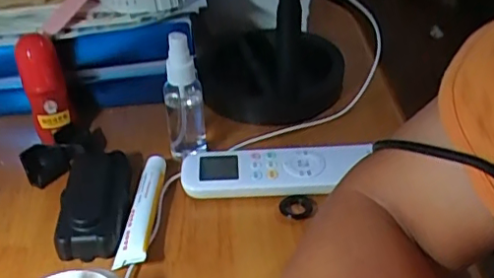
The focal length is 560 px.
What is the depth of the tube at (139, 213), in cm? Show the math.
Endpoints: (162, 156), (128, 266)
Actual size ≈ 9.2 cm
Size in pixels = √((162 − 128)² + (266 − 156)²) = 115 px
Depth = focal length × actual size ÷ size in pixels = 560 × 9.2 ÷ 115 = 44.8 cm
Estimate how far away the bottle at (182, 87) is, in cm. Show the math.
Endpoints: (173, 32), (190, 153)
Actual size ≈ 10.5 cm
Size in pixels = √((190 − 173)² + (153 − 32)²) = 122 px
Depth = focal length × actual size ÷ size in pixels = 560 × 10.5 ÷ 122 = 48.2 cm
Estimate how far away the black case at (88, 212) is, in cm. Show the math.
Endpoints: (104, 152), (86, 261)
Actual size ≈ 8.9 cm
Size in pixels = √((104 − 86)² + (261 − 152)²) = 110 px
Depth = focal length × actual size ÷ size in pixels = 560 × 8.9 ÷ 110 = 45.3 cm
